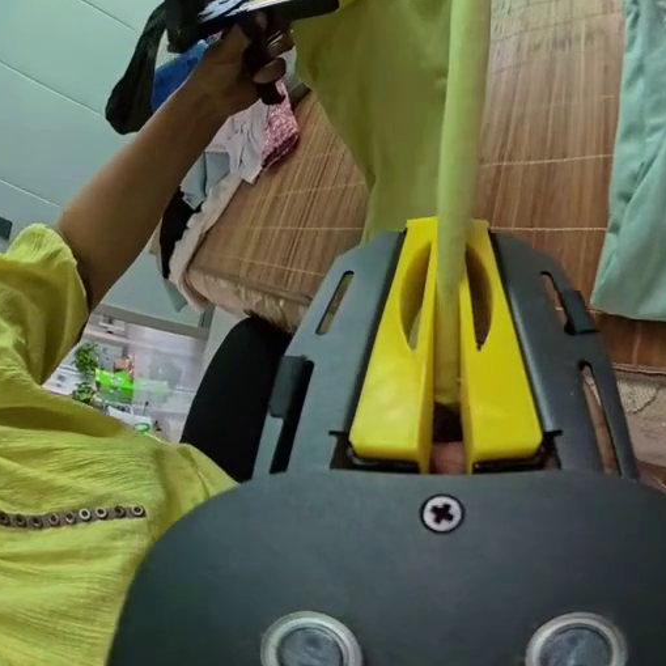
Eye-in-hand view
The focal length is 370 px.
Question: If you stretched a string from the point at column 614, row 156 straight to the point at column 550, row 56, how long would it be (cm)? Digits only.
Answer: 18.2

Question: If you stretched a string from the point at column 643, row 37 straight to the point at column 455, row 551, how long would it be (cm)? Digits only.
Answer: 40.8

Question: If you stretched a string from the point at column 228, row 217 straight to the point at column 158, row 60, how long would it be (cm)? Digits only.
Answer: 45.8

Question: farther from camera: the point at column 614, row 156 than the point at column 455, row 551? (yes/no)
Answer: Yes

